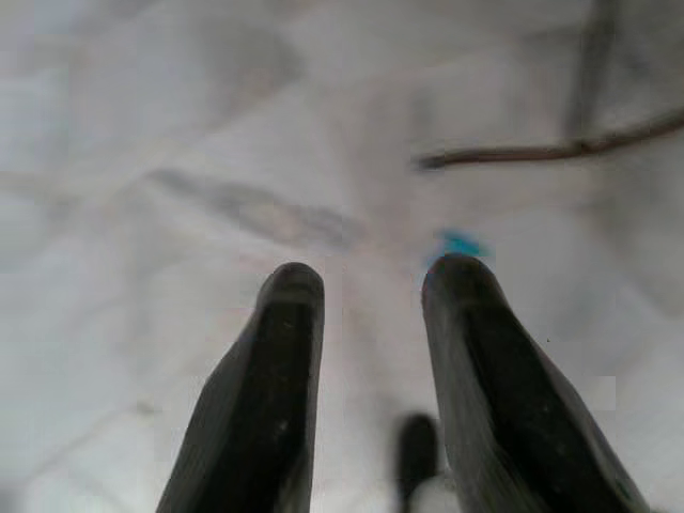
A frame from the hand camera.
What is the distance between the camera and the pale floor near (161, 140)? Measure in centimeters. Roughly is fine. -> 81 centimeters
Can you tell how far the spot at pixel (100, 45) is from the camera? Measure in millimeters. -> 859 millimeters
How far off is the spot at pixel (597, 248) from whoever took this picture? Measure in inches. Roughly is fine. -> 31 inches
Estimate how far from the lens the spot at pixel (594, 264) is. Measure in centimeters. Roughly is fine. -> 78 centimeters
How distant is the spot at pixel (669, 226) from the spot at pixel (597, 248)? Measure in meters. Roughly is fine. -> 0.15 meters
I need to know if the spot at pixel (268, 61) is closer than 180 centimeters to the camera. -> yes
